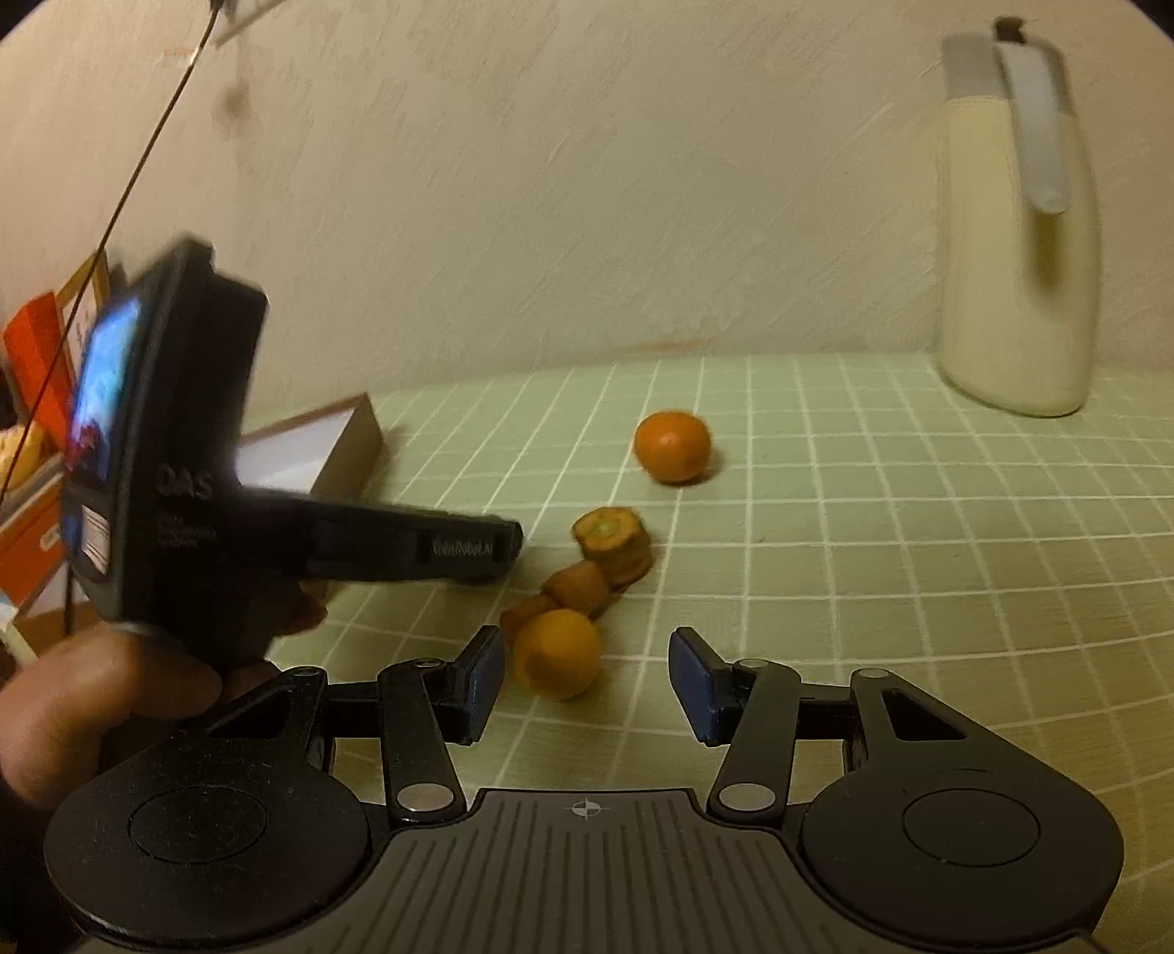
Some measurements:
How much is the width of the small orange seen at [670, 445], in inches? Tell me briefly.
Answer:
Looks like 1.7 inches.
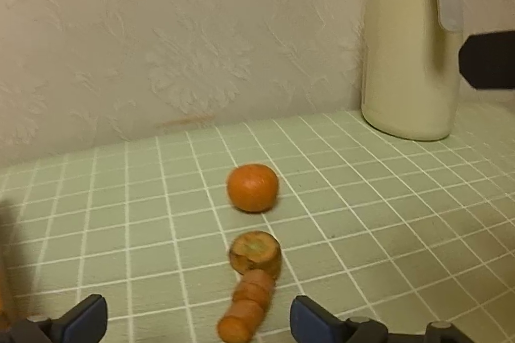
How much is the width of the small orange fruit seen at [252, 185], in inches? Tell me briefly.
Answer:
Looks like 1.6 inches.
